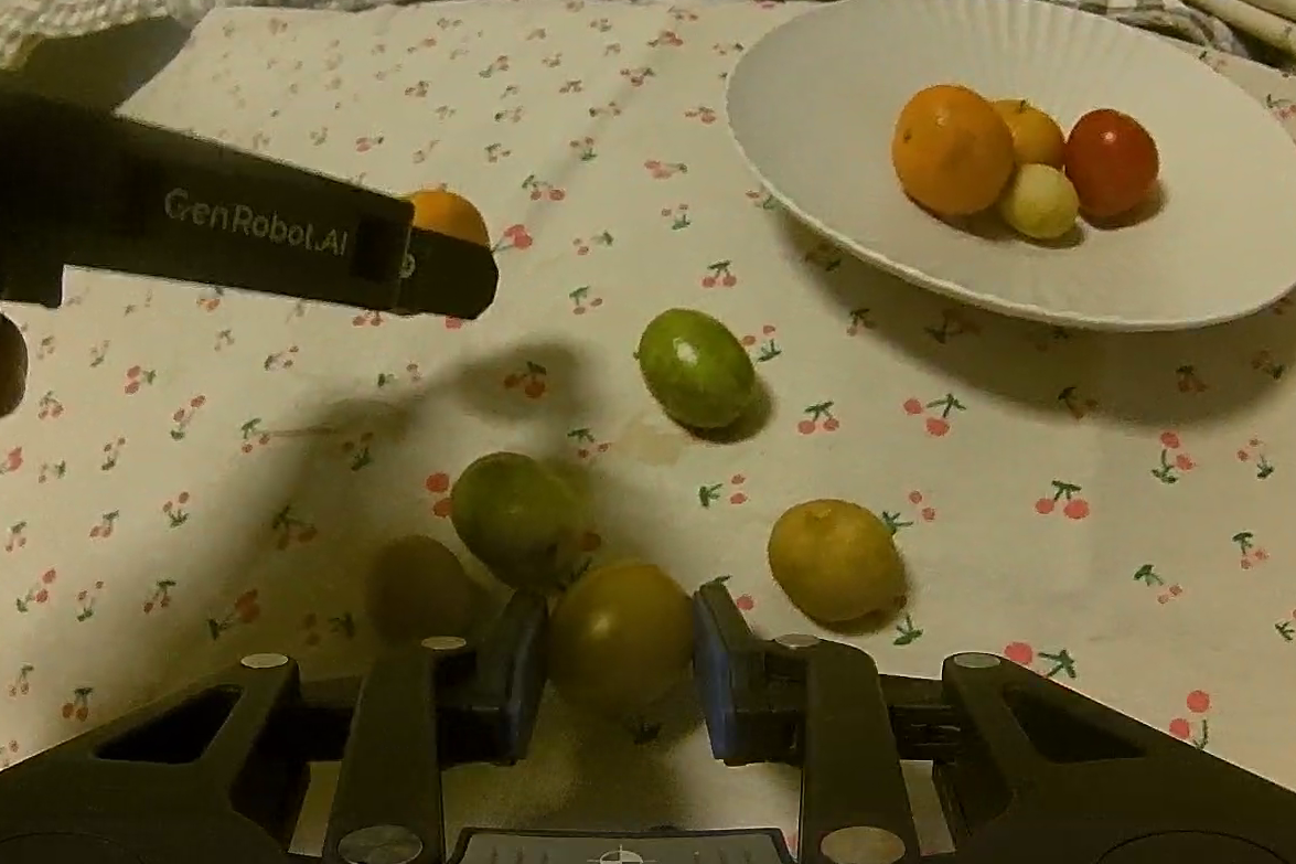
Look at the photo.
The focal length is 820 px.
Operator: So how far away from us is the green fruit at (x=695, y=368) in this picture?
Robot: Depth: 8.2 inches.
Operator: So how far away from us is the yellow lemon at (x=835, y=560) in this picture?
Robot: Depth: 6.5 inches.
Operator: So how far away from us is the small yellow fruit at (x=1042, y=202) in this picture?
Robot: Depth: 9.2 inches.
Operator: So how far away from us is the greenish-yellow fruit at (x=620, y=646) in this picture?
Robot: Depth: 5.0 inches.
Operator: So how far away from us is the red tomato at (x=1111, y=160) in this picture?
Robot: Depth: 9.0 inches.
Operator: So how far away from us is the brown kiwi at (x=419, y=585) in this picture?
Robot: Depth: 7.0 inches.
